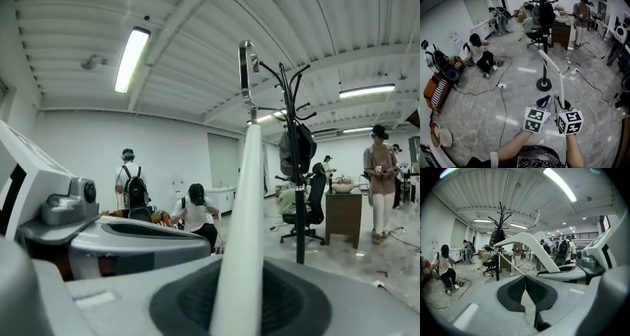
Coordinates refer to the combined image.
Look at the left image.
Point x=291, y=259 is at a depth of 51 inches.
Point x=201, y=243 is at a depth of 4 inches.
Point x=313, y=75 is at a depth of 79 inches.
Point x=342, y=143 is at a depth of 152 inches.
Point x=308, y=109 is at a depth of 132 inches.
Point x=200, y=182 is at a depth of 155 inches.
